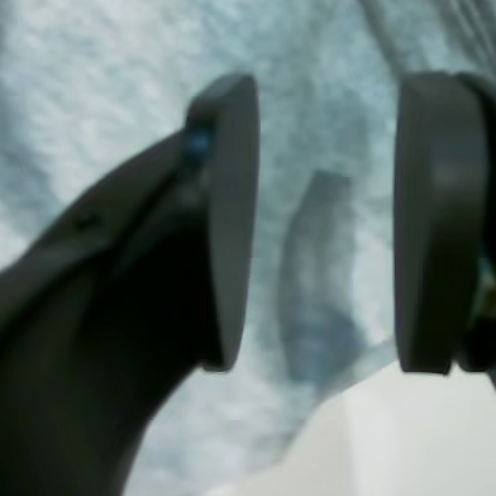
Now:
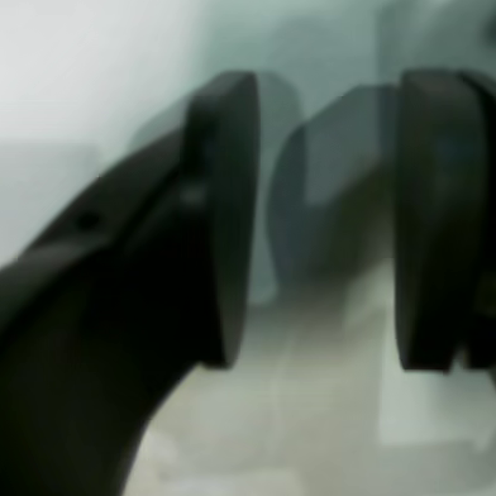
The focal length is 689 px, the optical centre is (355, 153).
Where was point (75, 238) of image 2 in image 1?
on the gripper
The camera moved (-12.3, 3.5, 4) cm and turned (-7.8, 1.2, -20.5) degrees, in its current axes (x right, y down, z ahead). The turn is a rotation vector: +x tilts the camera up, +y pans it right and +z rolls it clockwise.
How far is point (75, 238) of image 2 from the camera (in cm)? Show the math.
Same point in image 1: it moves with the camera, so can't triangulate
Depth ≈ 8.0 cm
